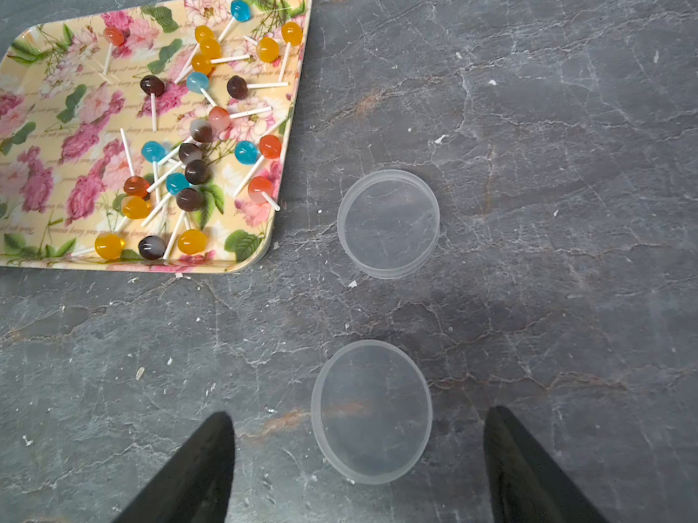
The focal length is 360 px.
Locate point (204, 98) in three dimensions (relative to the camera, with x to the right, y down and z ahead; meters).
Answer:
(-0.106, -0.113, 0.262)

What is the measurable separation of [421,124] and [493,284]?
0.099 meters

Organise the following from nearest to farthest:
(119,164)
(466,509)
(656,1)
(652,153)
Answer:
1. (466,509)
2. (652,153)
3. (656,1)
4. (119,164)

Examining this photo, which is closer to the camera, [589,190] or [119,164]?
[589,190]

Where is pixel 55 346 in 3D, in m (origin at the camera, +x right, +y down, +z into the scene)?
(-0.183, 0.049, 0.234)

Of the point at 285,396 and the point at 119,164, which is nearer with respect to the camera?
the point at 285,396

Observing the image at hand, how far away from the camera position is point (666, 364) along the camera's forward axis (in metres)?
0.154

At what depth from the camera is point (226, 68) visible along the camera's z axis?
0.266 metres

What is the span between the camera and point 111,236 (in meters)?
0.234

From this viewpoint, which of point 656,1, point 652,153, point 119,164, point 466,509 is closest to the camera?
point 466,509

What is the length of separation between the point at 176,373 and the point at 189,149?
0.128m

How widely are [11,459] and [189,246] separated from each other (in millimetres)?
150

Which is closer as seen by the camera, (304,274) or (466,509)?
(466,509)

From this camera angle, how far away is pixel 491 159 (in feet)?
0.653

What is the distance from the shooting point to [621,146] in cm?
18.3

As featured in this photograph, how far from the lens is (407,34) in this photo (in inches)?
9.41

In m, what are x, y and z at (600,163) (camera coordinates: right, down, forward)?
(0.131, -0.048, 0.183)

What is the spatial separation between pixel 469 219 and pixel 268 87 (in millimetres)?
162

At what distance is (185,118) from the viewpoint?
0.854 ft

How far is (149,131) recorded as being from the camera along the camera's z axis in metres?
0.264

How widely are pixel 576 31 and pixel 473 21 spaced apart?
0.203ft

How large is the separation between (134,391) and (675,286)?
0.277 metres

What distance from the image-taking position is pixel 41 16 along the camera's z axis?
36.6 centimetres
